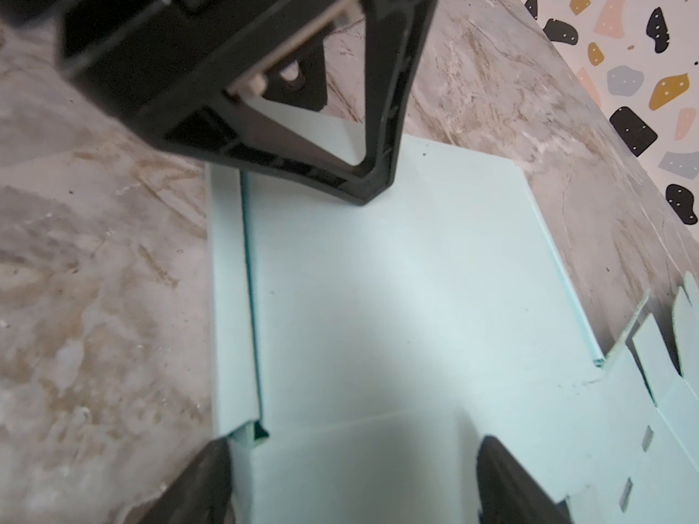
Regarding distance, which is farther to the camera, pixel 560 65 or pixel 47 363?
pixel 560 65

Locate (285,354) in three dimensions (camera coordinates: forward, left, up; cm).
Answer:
(10.1, 1.7, -2.3)

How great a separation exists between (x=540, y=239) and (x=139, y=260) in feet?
0.567

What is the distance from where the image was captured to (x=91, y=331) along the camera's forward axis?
0.377 ft

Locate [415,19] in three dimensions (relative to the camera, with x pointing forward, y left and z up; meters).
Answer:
(0.072, -0.013, 0.046)

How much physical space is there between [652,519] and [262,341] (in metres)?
0.217

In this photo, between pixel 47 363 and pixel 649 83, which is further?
pixel 649 83

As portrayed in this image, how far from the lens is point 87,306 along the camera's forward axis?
11.7 centimetres

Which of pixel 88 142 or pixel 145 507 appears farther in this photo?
pixel 88 142

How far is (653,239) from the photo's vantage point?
0.347 m

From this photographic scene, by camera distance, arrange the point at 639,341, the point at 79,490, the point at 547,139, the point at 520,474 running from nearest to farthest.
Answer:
1. the point at 520,474
2. the point at 79,490
3. the point at 639,341
4. the point at 547,139

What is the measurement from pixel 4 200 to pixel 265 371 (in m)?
0.100

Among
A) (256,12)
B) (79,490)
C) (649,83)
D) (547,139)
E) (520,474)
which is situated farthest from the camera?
(649,83)

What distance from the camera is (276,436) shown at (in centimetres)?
9.4

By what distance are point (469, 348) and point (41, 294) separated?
0.448 ft

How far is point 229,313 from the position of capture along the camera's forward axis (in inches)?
3.94

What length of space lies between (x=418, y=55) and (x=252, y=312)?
74mm

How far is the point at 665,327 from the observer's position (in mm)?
288

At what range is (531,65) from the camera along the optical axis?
37.8cm

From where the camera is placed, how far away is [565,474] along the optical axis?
146 millimetres

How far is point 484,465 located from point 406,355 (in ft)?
0.115

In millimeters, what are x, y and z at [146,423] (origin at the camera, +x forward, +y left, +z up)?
(112, 60, -45)

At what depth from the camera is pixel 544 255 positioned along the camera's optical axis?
0.174 m
